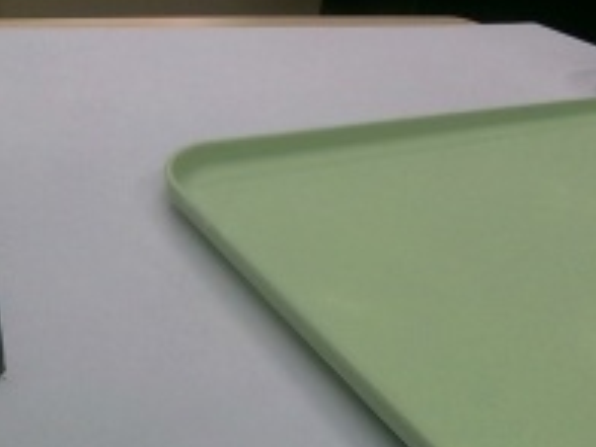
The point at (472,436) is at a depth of 19 cm.
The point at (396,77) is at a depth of 48 cm.
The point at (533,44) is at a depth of 66 cm.
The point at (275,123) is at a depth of 36 cm.
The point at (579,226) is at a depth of 32 cm.
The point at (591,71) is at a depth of 60 cm.
